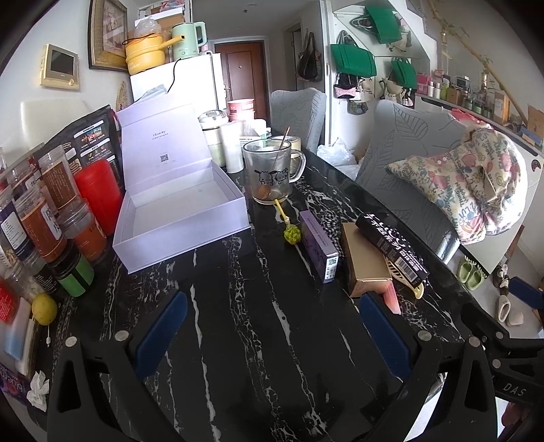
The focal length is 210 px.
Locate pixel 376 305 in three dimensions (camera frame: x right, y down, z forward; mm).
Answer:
(52, 37, 89)

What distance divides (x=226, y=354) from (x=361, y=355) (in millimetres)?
141

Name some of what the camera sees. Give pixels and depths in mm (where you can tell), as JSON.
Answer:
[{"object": "long black box", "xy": [391, 245], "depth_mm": 216}, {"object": "glass mug", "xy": [272, 173]}, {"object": "cushion", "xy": [469, 184]}, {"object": "slim purple box", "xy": [320, 245], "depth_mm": 234}, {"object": "gold box", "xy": [366, 262], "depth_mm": 223}, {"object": "black marble table", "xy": [258, 306], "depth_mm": 233}]

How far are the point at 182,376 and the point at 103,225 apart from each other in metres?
0.349

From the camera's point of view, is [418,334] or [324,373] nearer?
[418,334]

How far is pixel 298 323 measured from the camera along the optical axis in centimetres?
21.3

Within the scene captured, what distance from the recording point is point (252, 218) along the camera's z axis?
1.204 ft

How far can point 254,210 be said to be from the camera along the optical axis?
0.386 m

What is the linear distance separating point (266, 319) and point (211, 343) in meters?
0.067

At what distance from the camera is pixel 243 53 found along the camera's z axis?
2.769 m

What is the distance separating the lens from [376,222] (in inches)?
9.61

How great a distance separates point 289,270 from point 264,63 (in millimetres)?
4106

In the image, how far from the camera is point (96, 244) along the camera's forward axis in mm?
286

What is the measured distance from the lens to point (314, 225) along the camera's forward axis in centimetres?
26.0

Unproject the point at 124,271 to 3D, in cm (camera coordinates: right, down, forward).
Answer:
(-24.4, 6.8, 28.2)

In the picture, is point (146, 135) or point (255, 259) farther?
point (146, 135)

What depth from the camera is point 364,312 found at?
0.327 feet

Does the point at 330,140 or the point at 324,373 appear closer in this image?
the point at 324,373
